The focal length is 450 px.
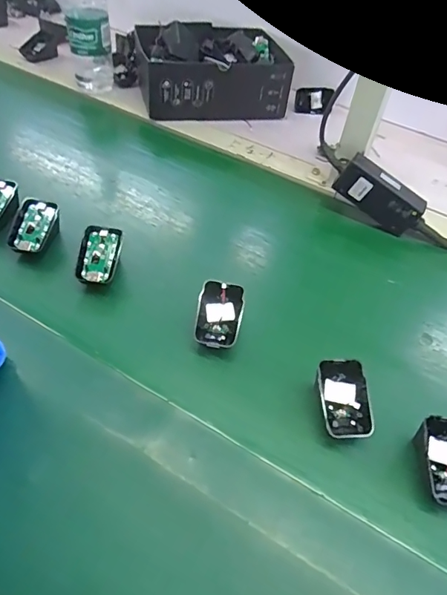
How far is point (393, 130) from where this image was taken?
0.828 meters

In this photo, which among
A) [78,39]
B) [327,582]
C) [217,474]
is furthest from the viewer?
[78,39]

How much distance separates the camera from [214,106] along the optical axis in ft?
2.497

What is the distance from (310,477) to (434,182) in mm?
535

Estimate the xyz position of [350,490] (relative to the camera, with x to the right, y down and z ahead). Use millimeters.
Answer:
(107, 163, 383)

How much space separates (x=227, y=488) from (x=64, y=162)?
0.522 metres

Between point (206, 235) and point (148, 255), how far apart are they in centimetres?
9.2

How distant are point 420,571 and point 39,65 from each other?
1012mm

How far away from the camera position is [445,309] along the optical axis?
0.642m

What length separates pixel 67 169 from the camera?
2.160ft

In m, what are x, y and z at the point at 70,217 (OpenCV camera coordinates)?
(-0.195, -0.103, 0.576)

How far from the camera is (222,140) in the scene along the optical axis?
2.409 feet

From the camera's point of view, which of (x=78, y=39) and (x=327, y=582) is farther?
(x=78, y=39)

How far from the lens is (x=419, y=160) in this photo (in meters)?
0.766

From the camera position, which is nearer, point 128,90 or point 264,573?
point 264,573

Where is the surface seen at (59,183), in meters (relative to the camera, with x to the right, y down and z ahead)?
(-0.228, -0.159, 0.631)

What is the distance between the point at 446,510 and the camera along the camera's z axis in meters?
0.377

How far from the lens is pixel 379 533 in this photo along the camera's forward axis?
1.180ft

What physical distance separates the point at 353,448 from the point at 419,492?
6.3cm

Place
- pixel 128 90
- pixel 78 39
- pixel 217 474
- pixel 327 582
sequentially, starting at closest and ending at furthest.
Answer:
pixel 327 582, pixel 217 474, pixel 78 39, pixel 128 90

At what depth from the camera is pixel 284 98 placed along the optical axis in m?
0.778

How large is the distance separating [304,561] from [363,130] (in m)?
0.506
